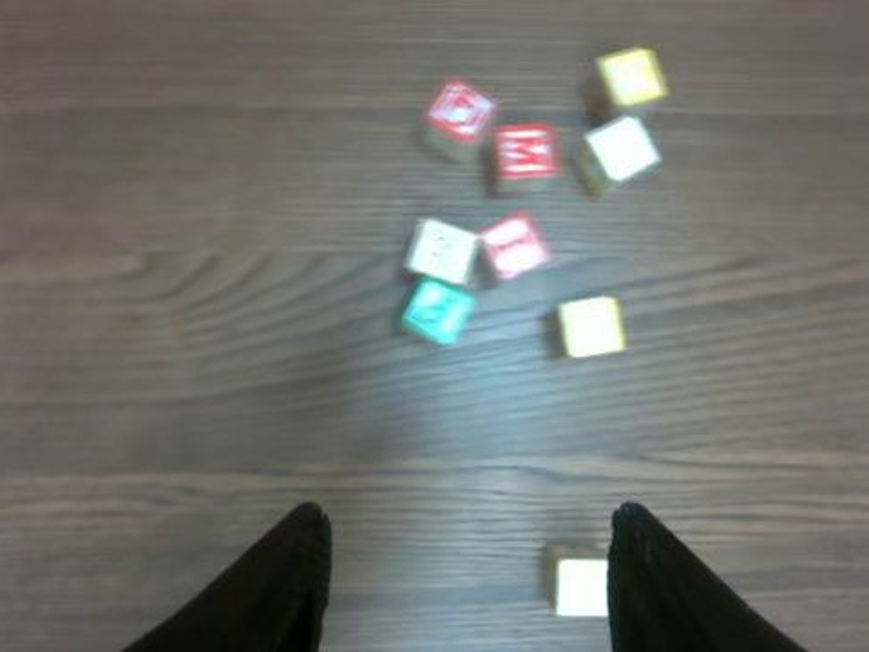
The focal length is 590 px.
How wide is the yellow block located at column 630, row 69, for grasping purposes? Roughly is fine. Tell me briefly.
Best guess: 3 centimetres.
Depth reading at the yellow block located at column 630, row 69? Roughly is fine. Tell me briefly.
The yellow block located at column 630, row 69 sits about 34 centimetres away.
will need to grip the green block located at column 442, row 306, how wide is it
Roughly is fine. Tell me briefly.
Approximately 3 centimetres.
What's the camera depth reading for the green block located at column 442, row 306? Roughly is fine. Tell me briefly.
About 32 centimetres from the camera.
what is distance between the yellow block located at column 630, row 69 and the green block located at column 442, row 306
Roughly is fine. Tell me briefly.
Estimated: 18 centimetres.
